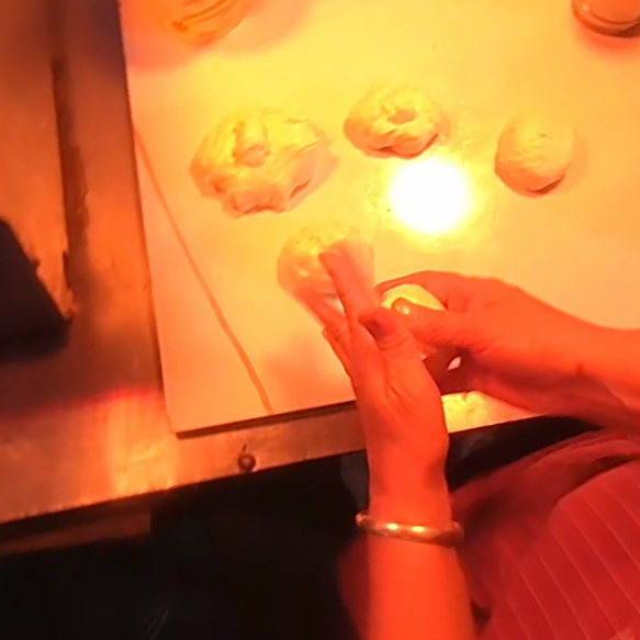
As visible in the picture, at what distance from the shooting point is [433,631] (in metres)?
0.323

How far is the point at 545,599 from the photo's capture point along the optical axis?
0.287m

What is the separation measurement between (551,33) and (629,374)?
15.27 inches

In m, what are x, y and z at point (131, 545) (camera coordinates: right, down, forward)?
(-0.354, 0.419, 1.181)

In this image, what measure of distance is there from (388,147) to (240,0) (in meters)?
0.190

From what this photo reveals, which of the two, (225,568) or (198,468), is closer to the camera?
(198,468)

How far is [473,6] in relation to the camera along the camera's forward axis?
1.870 feet

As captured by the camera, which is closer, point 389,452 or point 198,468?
point 389,452

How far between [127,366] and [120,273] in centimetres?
8.0

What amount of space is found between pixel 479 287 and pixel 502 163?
0.190 m

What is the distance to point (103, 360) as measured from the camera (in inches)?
20.50

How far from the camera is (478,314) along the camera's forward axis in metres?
0.349

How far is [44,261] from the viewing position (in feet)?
1.491

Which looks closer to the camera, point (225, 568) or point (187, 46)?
point (187, 46)

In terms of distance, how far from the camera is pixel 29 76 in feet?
1.630

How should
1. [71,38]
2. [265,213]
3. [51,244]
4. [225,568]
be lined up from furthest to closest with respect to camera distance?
1. [225,568]
2. [71,38]
3. [265,213]
4. [51,244]

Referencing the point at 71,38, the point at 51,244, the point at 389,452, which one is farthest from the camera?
the point at 71,38

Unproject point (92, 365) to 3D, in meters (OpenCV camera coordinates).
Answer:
(-0.190, 0.037, 0.520)

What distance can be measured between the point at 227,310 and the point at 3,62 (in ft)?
0.810

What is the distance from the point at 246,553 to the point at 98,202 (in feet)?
2.918

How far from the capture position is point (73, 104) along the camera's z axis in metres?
0.568

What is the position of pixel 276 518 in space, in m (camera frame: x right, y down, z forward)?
(-0.088, 0.394, 1.254)

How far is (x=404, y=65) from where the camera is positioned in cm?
58.1
